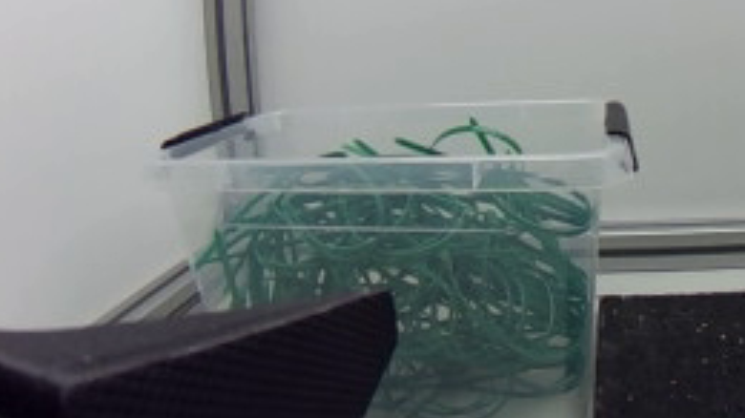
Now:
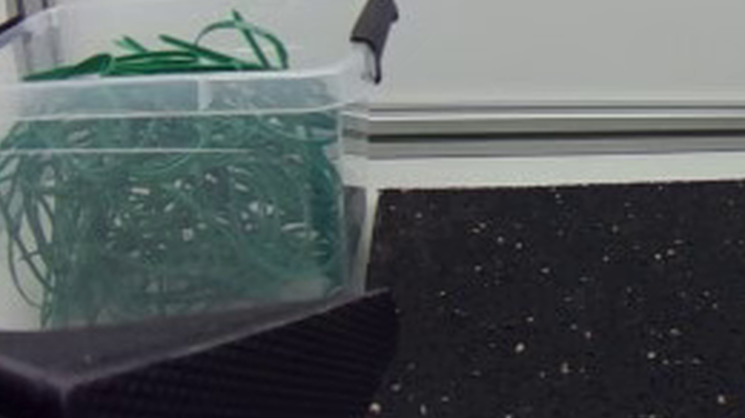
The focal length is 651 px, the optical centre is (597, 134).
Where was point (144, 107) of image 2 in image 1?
[400, 184]
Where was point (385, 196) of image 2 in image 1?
[606, 302]
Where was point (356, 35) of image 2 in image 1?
[610, 130]
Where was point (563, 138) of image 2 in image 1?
out of view
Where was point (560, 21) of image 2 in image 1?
out of view
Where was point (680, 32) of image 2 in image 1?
out of view
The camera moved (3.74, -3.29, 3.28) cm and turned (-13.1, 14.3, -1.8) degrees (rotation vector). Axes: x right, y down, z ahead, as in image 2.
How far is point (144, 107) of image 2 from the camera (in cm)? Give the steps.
Match in image 1: (400, 184)
Lens distortion: too large to triangulate
Depth by eye ≈ 23.1 cm
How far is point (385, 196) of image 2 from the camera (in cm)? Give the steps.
Match in image 1: (606, 302)
Lens distortion: too large to triangulate
Depth by eye ≈ 47.8 cm
